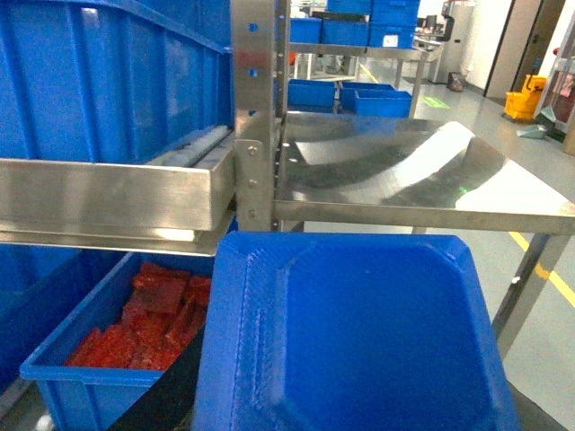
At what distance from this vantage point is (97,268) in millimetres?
1083

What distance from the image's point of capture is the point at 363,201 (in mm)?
647

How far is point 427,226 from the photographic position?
65.0cm

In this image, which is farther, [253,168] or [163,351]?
[163,351]

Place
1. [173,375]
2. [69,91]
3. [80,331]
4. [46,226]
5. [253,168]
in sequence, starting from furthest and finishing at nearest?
[80,331] → [253,168] → [46,226] → [69,91] → [173,375]

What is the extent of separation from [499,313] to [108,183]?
0.797 meters

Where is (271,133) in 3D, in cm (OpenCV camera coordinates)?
(-3.2, -12.5, 49.7)

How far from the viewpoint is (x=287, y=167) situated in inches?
30.04

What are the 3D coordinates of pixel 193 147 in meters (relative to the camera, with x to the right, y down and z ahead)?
(-0.172, -0.131, 0.618)

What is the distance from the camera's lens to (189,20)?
68.9cm

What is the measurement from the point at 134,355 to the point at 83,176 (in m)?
0.530

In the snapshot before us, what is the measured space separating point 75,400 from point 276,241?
772 millimetres

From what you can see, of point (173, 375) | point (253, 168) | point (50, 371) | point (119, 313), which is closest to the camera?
point (173, 375)

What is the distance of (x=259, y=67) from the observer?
1.465 feet

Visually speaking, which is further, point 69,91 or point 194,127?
point 194,127

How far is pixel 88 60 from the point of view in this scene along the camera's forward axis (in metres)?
0.341

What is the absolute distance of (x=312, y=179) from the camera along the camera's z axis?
2.361 ft

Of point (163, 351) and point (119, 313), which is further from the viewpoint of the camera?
point (119, 313)

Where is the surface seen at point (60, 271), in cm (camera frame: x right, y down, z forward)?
(-60.0, 12.0, 93.0)

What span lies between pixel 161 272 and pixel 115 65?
0.758m

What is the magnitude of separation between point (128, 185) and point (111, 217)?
44mm

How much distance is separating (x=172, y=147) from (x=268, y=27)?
0.718 feet

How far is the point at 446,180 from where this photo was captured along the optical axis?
2.469 ft
